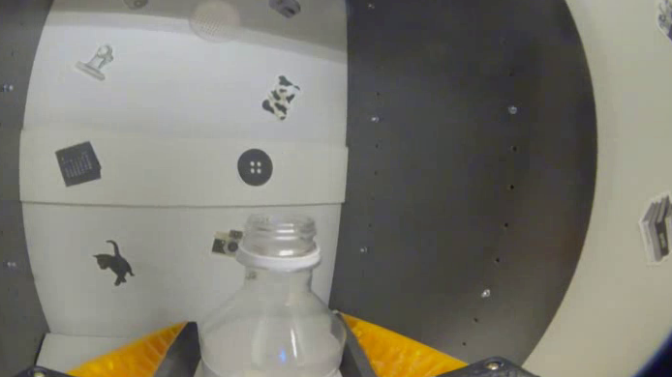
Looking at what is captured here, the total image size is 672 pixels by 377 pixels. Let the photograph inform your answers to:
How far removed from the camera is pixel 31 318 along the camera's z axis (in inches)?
6.09

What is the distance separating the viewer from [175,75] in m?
0.254

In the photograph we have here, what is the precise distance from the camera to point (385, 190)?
0.333 m

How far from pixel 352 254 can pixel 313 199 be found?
0.307ft

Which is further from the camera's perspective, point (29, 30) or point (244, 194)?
point (244, 194)

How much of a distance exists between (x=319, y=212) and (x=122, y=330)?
286 mm

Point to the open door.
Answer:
[634, 132]

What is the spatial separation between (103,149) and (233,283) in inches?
8.61

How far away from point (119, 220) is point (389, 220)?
276 mm

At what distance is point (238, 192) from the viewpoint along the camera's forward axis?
31.1 cm

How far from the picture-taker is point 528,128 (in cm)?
19.8

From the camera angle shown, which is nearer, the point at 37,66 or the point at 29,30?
the point at 29,30

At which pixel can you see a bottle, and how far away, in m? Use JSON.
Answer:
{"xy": [272, 355], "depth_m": 0.101}

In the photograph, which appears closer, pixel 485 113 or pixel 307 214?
pixel 485 113

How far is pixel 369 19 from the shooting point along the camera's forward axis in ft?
1.082

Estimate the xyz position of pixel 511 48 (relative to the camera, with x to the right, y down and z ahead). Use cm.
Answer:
(15.0, -11.9, 19.5)

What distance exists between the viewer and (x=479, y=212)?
24.0 cm

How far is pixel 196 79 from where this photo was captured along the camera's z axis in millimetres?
267

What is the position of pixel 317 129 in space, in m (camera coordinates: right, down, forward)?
(-0.021, -0.080, 0.359)
